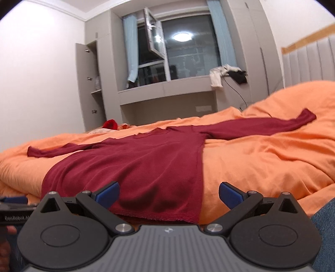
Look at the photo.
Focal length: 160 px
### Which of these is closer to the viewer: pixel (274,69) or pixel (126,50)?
Pixel (274,69).

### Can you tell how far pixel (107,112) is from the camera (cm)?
233 cm.

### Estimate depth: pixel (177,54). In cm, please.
261 cm.

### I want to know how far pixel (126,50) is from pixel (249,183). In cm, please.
303 cm.

